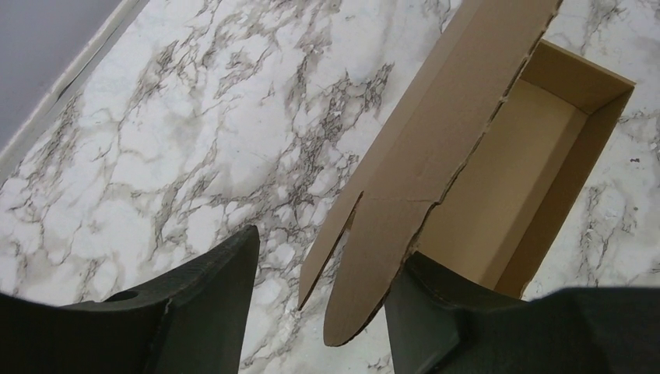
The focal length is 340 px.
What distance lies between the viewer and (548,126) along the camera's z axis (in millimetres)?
375

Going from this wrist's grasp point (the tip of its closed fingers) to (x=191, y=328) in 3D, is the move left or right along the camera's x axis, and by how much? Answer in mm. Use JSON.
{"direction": "left", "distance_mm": 26}

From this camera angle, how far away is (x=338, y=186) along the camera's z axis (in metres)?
0.380

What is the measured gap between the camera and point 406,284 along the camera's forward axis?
0.307 feet

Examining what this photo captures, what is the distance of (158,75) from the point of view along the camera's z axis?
42.4 cm

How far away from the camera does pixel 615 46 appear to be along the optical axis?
1.272ft

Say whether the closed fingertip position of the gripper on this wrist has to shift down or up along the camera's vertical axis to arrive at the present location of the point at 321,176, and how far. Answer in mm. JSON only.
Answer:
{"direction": "up", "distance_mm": 35}

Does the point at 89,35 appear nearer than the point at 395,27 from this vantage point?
No

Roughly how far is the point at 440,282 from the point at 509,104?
0.366m

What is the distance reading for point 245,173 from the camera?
0.391m

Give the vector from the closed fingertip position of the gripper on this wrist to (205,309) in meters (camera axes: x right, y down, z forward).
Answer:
(-0.026, 0.012, -0.063)

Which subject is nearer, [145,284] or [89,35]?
[145,284]

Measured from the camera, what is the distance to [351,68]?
0.406m

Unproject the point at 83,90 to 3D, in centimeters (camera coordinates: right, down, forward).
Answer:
(-32.1, -12.9, 42.8)

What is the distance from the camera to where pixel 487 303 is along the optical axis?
67mm

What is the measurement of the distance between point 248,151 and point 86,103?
0.227 meters

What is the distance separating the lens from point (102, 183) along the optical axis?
0.402 metres

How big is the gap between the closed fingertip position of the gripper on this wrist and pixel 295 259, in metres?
0.229

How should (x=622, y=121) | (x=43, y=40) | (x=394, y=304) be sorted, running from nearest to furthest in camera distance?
(x=394, y=304), (x=622, y=121), (x=43, y=40)

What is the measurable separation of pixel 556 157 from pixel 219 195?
0.380 metres

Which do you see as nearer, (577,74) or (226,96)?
(577,74)

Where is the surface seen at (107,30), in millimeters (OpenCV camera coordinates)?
(-300, -213, 444)

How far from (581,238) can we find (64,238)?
0.578 meters

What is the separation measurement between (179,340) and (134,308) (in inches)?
0.62

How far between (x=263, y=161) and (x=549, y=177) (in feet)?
1.043

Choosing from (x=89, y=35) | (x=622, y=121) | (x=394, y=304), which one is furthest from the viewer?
(x=89, y=35)

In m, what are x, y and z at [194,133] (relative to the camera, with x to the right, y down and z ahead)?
(-0.167, -0.069, 0.405)
